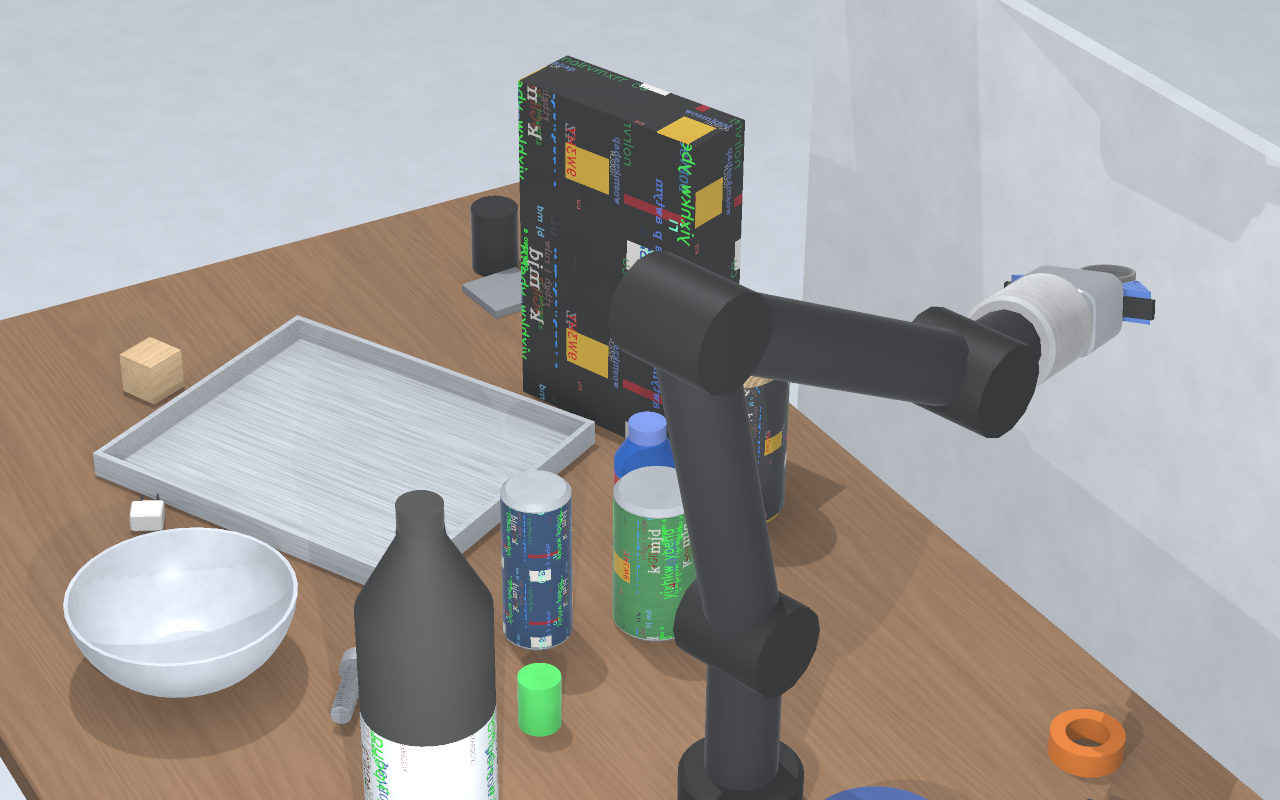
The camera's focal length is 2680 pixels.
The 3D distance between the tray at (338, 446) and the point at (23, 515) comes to 27 cm.
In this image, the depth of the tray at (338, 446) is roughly 226 cm.
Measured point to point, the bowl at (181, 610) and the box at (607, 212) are 47 cm apart.
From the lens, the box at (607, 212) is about 217 cm away.
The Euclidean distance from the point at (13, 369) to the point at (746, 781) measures 86 cm.
